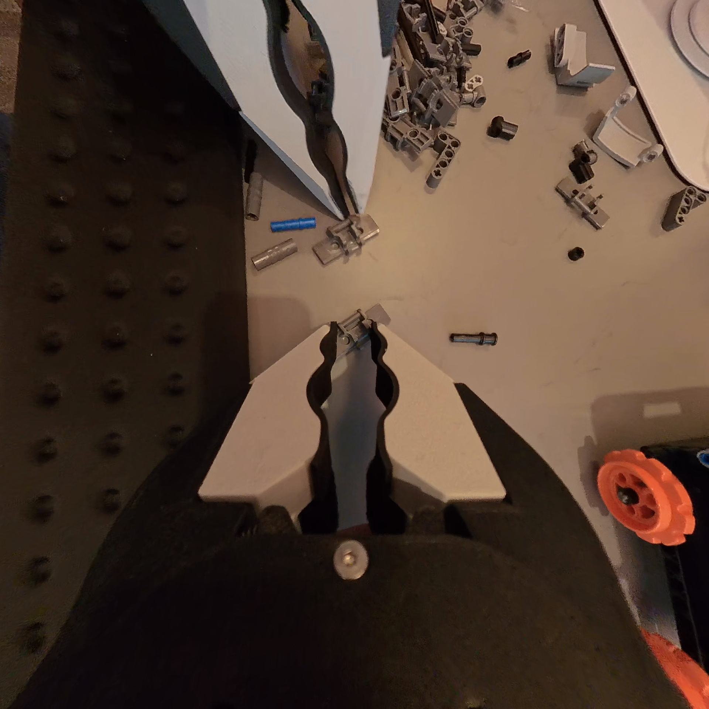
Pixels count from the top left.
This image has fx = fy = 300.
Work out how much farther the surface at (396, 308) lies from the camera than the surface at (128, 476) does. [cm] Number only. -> 4.7
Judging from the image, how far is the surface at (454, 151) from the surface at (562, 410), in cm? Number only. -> 16.2
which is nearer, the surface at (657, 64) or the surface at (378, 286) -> surface at (378, 286)
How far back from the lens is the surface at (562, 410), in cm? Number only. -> 16.6
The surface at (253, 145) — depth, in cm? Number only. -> 16.3
